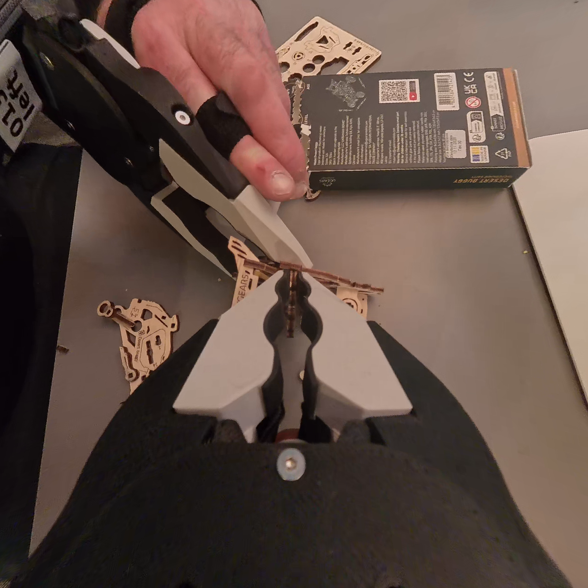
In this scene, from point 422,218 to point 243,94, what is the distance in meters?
0.156

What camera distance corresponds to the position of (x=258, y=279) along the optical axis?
140mm

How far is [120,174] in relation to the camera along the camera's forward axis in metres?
0.154

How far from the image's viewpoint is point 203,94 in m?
0.117

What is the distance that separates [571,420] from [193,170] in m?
0.266

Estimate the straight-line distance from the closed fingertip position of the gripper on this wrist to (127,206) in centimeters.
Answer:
19.4

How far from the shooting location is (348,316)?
9.5cm

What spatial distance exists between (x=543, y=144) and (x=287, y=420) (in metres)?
0.294

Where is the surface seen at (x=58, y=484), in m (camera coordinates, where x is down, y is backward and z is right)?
(0.143, -0.185, -0.177)

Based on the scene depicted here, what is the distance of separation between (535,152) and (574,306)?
0.407 feet

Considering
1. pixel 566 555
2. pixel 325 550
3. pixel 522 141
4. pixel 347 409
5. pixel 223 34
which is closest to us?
pixel 325 550

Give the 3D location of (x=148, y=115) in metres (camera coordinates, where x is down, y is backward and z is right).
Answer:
(-0.075, -0.104, -0.061)

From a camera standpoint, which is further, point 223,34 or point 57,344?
point 57,344

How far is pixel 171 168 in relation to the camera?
0.126 meters

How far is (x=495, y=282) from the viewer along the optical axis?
0.594 ft

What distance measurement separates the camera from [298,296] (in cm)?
13.0

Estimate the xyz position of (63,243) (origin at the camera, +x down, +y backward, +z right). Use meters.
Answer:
(-0.048, -0.238, -0.222)

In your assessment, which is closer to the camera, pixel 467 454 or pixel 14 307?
pixel 467 454

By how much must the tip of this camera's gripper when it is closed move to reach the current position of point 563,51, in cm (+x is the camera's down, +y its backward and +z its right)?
(-19.9, -6.5, 23.7)

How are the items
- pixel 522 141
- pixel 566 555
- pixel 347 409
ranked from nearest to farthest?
pixel 347 409 → pixel 566 555 → pixel 522 141

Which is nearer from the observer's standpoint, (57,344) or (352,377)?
(352,377)

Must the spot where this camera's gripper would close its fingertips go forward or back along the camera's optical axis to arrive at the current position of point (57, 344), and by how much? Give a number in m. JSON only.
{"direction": "forward", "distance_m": 0.060}

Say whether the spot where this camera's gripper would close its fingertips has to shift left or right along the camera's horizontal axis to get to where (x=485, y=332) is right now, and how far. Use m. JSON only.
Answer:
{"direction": "right", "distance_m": 0.135}

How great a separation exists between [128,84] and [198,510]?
0.454ft

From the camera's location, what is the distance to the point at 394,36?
0.804ft

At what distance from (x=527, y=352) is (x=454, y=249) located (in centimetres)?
8.5

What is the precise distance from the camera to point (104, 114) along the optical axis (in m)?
0.111
